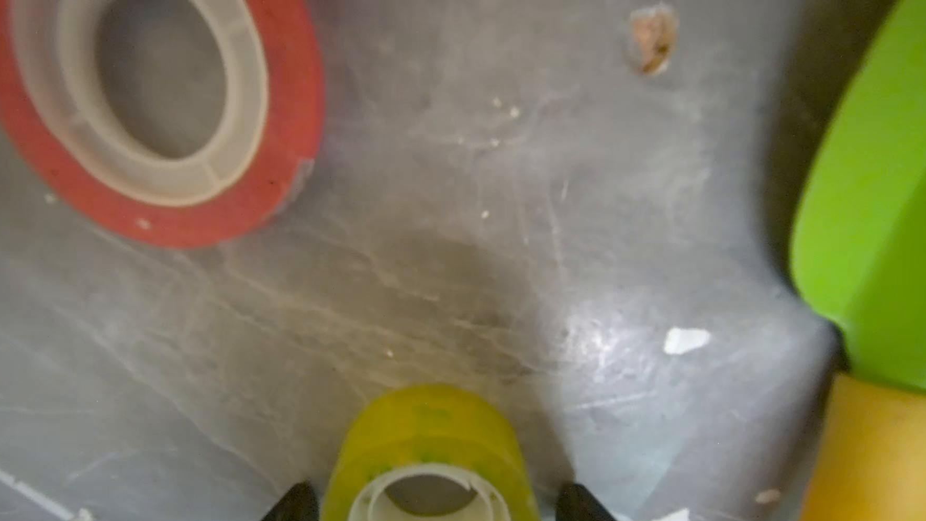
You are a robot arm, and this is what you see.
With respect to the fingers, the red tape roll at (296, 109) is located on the left.
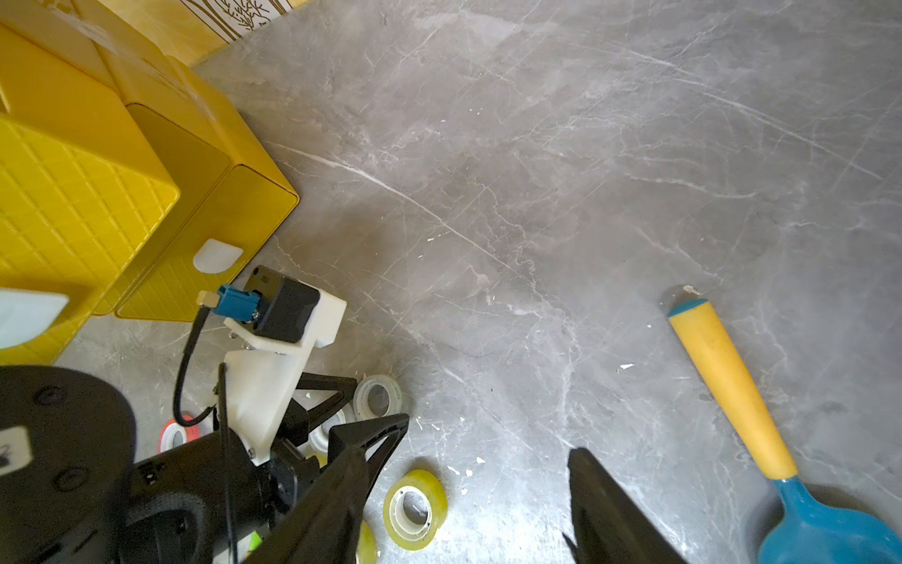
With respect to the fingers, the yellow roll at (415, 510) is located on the left.
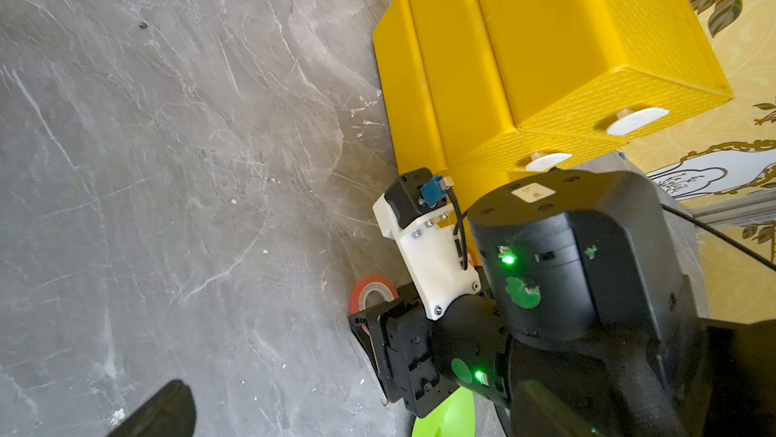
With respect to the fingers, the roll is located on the right.
